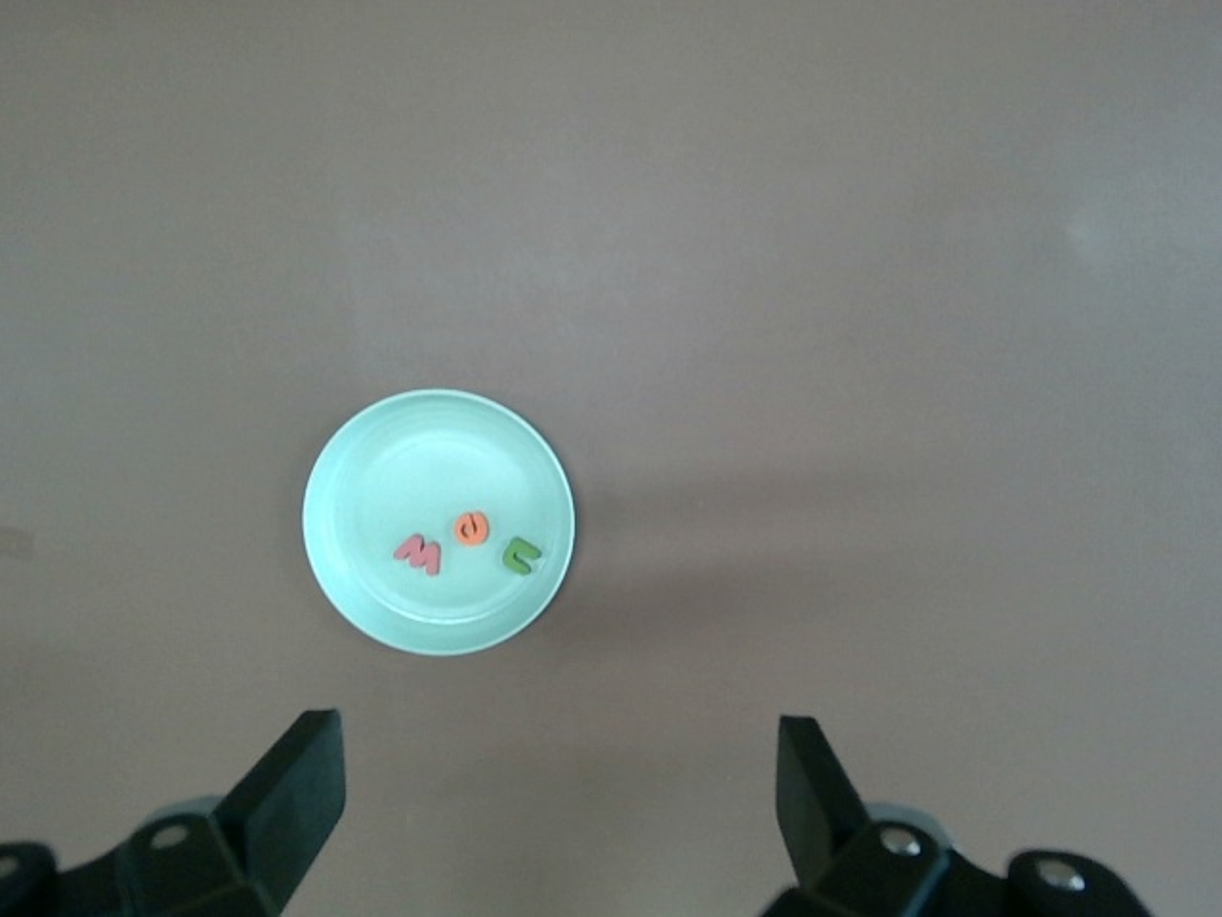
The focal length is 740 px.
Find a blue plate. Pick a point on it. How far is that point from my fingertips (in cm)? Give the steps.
Where the fingertips would meet: at (567, 730), depth ~ 16.4 cm
Blue plate: at (440, 520), depth ~ 56.4 cm
Ahead = object depth - fingertip depth = 56.4 - 16.4 = 40.0 cm
Right of the fingertips ~ -12.3 cm
Down from the fingertips ~ -1.5 cm
Total distance = sqrt(ahead**2 + right**2 + down**2) = sqrt(40.0**2 + (-12.3)**2 + (-1.5)**2) = 41.9 cm
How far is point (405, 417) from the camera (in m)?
0.550
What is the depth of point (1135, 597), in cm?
59.0
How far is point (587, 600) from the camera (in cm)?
57.8
